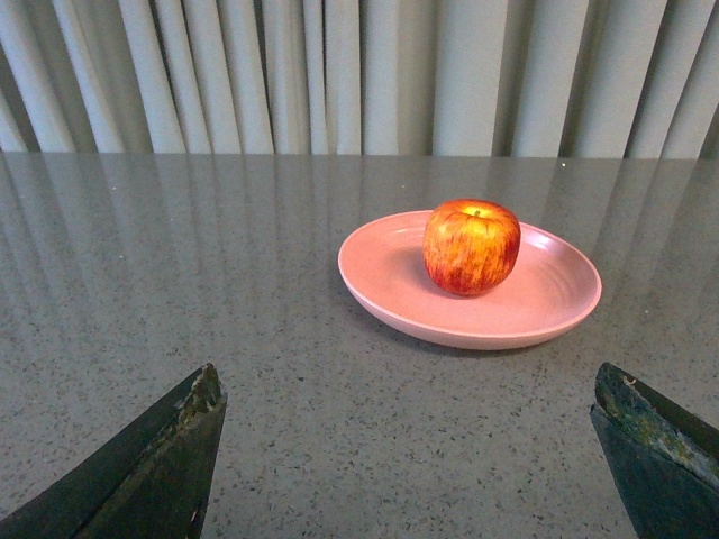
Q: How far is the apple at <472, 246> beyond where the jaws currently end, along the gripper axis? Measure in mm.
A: 193 millimetres
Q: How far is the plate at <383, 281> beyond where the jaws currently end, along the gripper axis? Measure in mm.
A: 228 millimetres
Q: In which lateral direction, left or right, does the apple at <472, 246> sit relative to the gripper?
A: Right
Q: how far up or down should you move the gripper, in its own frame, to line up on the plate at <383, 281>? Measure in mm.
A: 112 millimetres down
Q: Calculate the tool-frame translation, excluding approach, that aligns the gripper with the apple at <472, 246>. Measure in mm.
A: 67 millimetres right, then 64 millimetres down
